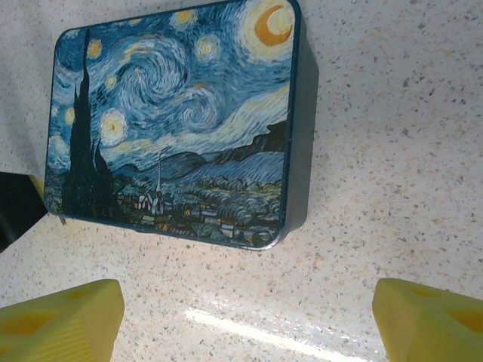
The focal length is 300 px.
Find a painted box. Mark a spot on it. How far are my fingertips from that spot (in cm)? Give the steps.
Where the fingertips would meet: at (246, 293), depth ~ 9.3 cm
Painted box: at (173, 121), depth ~ 16.5 cm
Forward = object depth - fingertip depth = 16.5 - 9.3 = 7.2 cm
Right of the fingertips ~ -4.0 cm
Down from the fingertips ~ -7.0 cm
Total distance = sqrt(forward**2 + right**2 + down**2) = sqrt(7.2**2 + (-4.0)**2 + (-7.0)**2) = 10.8 cm
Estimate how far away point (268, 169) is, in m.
0.143
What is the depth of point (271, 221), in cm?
14.2
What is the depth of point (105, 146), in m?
0.185
